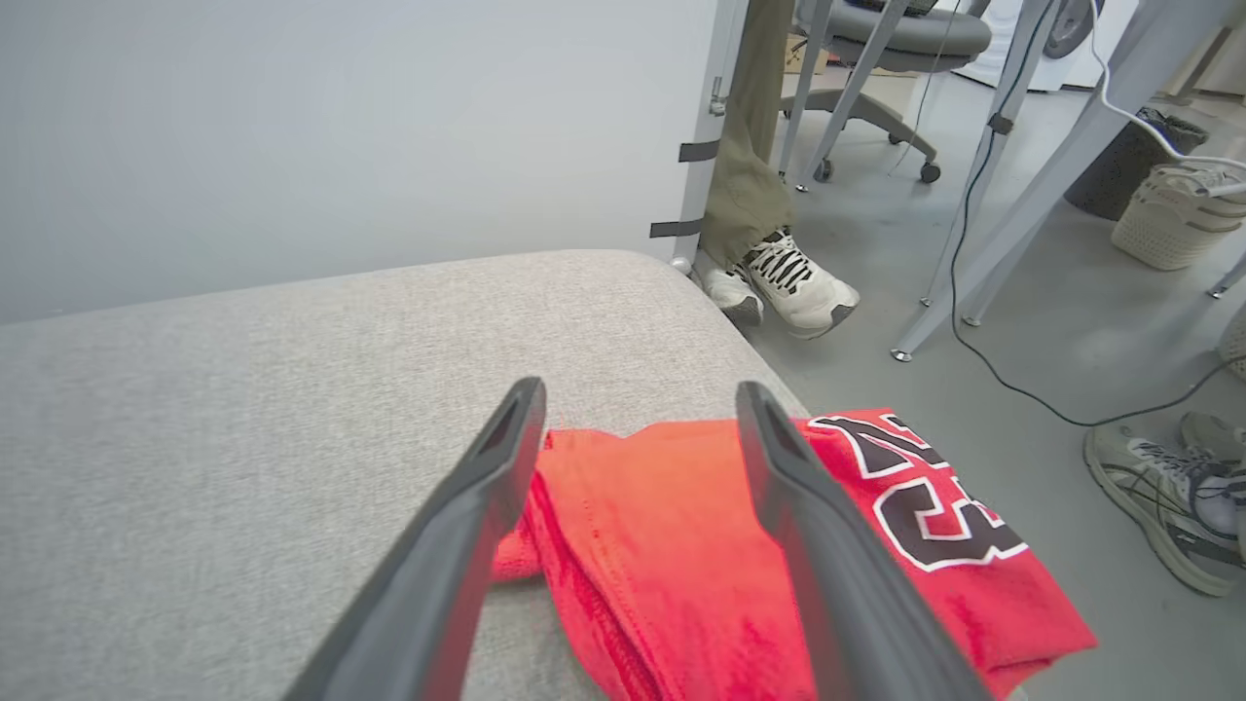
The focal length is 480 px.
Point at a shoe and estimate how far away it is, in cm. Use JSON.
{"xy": [811, 298], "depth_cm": 84.4}
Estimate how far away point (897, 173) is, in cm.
177.0
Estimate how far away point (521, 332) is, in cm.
31.0
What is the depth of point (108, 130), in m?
0.36
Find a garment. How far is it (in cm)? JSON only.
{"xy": [642, 538], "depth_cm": 17.9}
